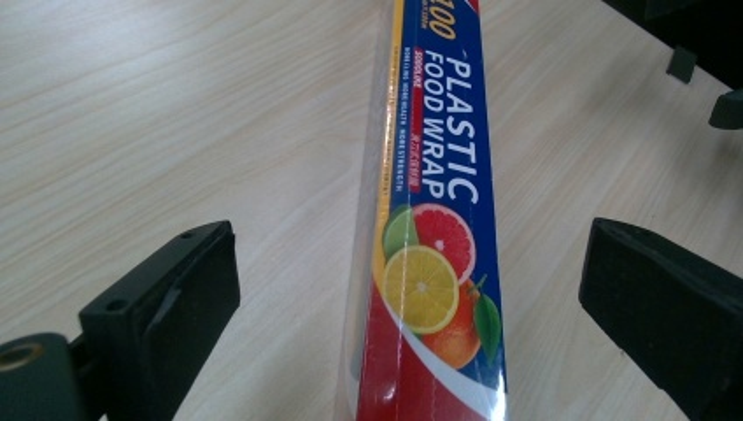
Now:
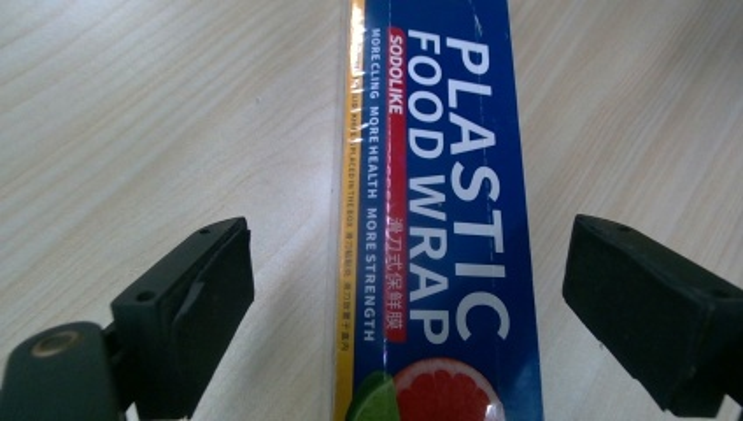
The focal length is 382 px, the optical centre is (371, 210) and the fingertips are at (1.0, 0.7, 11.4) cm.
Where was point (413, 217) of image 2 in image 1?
[425, 136]
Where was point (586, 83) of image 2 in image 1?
[536, 115]
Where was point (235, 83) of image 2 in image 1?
[305, 85]
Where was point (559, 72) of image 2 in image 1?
[519, 106]
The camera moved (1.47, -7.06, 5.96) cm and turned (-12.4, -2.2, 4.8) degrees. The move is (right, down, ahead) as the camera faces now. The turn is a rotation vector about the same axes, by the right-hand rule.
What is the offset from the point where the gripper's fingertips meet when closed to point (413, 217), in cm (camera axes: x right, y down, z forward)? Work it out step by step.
Same point in image 1: (425, 136)
Lens distortion: small
Corrected for the turn = (425, 136) rotated by (12.4, 2.2, -4.8) degrees = (434, 39)
Shift in y = 39 − 217 = -178 px
Pixels from centre = 39 − 210 = -171 px
Depth = (focal length × move down − pixels from centre × move ahead) / shift = (382 × (-7.06) − (-171) × 5.96) / (-178) = (-2696.92 − (-1019.16)) / (-178) = -1677.76 / (-178) = 9.4 cm
Right of the camera = (x − centre x) × depth / focal length = (413 − 371) × 9.4 / 382 = 1.0 cm
Down from the camera = (y − centre y) × depth / focal length = (217 − 210) × 9.4 / 382 = 0.2 cm
Offset = (right, down, depth) − fingertips = (1.0, 0.2, 9.4) − (1.0, 0.7, 11.4) = (0.0, -0.5, -2.0) cm
Between the fingers? maybe
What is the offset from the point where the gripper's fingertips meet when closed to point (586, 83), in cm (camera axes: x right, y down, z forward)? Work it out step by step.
Same point in image 1: (536, 115)
Lens distortion: small
Corrected for the turn = (536, 115) rotated by (12.4, 2.2, -4.8) degrees = (556, 2)
Shift in y = 2 − 83 = -81 px
Pixels from centre = 2 − 210 = -208 px
Depth = (focal length × move down − pixels from centre × move ahead) / shift = (382 × (-7.06) − (-208) × 5.96) / (-81) = (-2696.92 − (-1239.68)) / (-81) = -1457.24 / (-81) = 18.0 cm
Right of the camera = (x − centre x) × depth / focal length = (586 − 371) × 18.0 / 382 = 10.1 cm
Down from the camera = (y − centre y) × depth / focal length = (83 − 210) × 18.0 / 382 = -6.0 cm
Offset = (right, down, depth) − fingertips = (10.1, -6.0, 18.0) − (1.0, 0.7, 11.4) = (9.1, -6.7, 6.6) cm
Between the fingers? no
